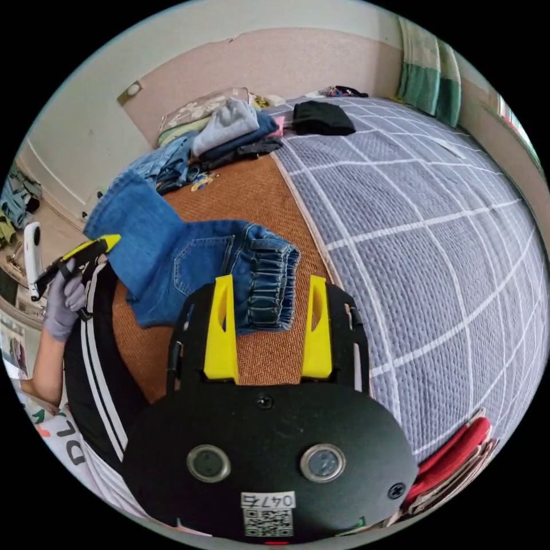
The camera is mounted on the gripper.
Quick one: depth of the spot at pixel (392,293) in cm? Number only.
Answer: 23
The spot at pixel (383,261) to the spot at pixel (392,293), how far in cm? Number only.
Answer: 6
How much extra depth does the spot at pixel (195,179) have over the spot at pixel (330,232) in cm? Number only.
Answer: 18
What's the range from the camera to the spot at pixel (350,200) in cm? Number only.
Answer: 30
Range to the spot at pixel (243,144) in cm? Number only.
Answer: 40
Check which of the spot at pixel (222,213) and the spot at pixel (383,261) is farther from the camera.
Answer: spot at pixel (222,213)
